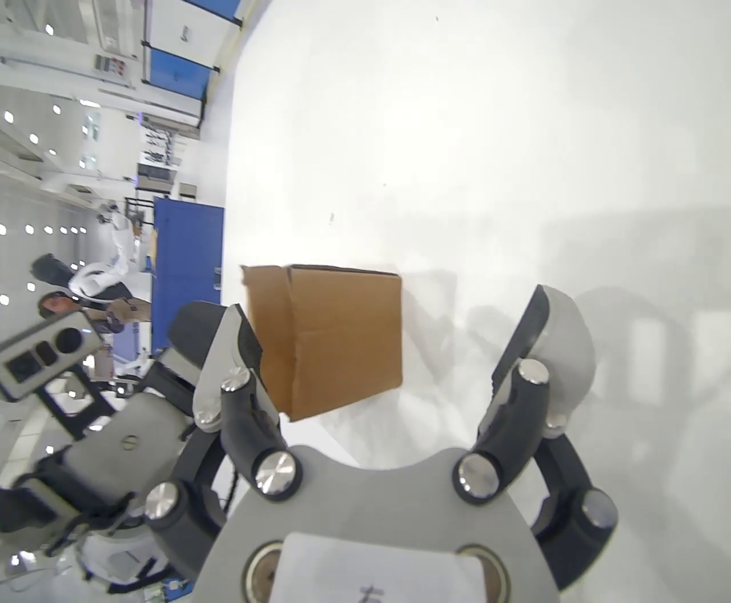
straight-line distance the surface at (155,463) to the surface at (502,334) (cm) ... 21
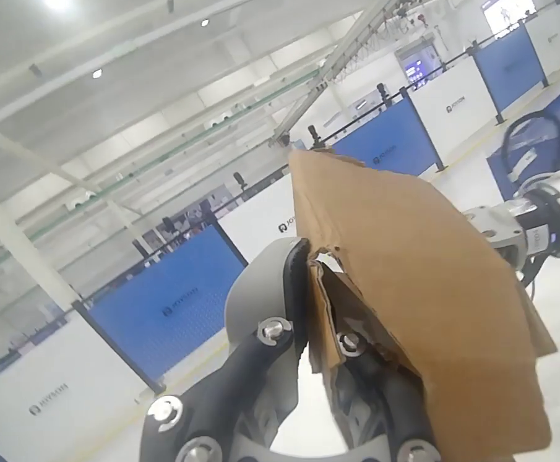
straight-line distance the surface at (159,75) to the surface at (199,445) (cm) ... 572
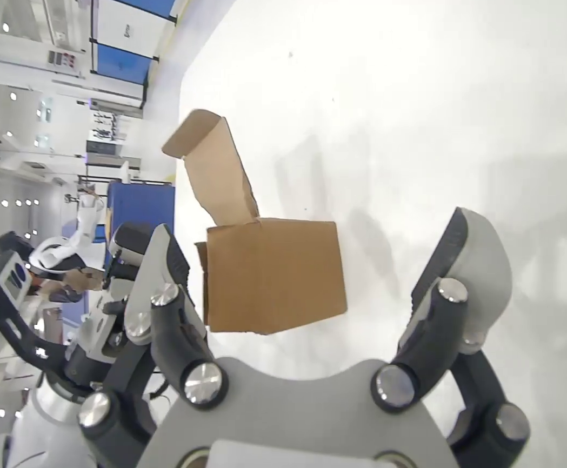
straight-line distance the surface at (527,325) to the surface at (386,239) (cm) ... 9
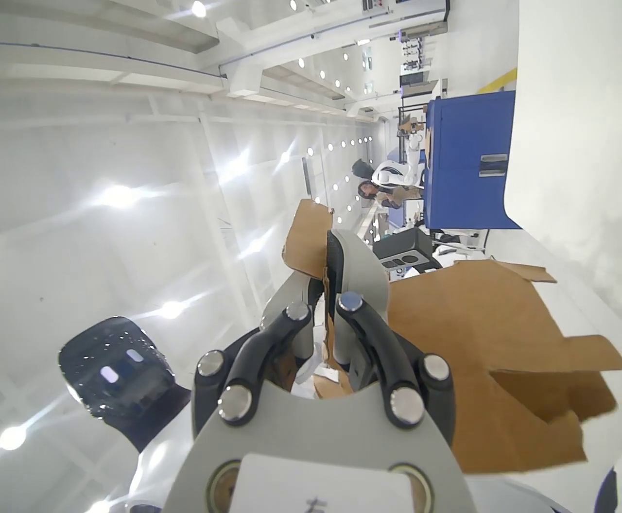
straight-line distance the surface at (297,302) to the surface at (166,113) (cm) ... 426
